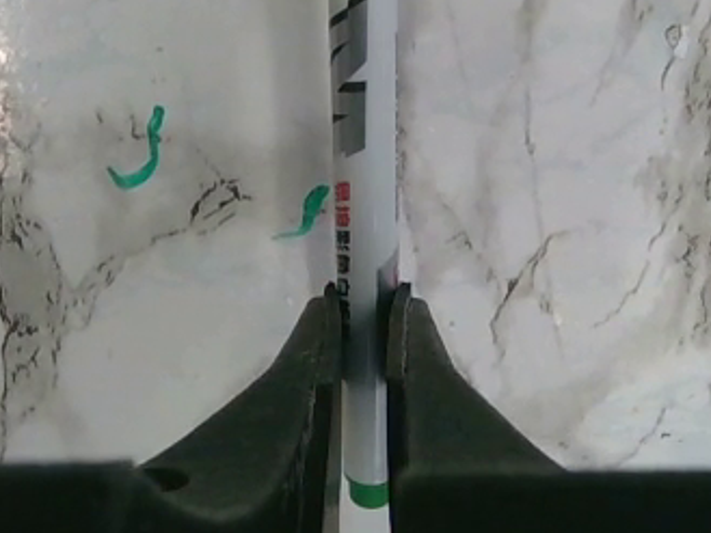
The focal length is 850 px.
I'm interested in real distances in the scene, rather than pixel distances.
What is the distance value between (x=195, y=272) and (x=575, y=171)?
0.085m

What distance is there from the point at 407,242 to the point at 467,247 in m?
0.014

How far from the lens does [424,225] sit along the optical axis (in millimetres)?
184

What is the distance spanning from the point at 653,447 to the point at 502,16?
120mm

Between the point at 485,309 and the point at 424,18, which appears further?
the point at 485,309

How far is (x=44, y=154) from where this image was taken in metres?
0.168

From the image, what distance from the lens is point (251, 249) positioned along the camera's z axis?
0.596 feet

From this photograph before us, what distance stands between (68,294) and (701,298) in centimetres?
14.4

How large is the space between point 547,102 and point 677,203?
1.62 inches

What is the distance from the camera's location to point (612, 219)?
0.620ft

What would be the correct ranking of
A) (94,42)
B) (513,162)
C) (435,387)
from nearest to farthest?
(435,387) → (94,42) → (513,162)

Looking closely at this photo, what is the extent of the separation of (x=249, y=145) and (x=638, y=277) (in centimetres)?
9.5

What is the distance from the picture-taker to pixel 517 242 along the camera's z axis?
0.618 feet

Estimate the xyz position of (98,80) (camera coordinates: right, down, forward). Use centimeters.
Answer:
(-4.9, -3.6, 16.3)

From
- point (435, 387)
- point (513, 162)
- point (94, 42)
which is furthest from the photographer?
point (513, 162)

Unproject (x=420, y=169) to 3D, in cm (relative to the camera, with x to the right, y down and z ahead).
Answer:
(1.4, -2.1, 17.8)

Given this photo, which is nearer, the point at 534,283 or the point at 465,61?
the point at 465,61

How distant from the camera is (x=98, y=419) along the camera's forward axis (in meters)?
0.194

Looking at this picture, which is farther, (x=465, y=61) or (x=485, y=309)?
(x=485, y=309)

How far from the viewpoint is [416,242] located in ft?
0.609

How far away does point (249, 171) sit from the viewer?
0.572 ft

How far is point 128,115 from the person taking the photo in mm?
167

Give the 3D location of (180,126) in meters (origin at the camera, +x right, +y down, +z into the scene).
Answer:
(-0.034, -0.028, 0.169)
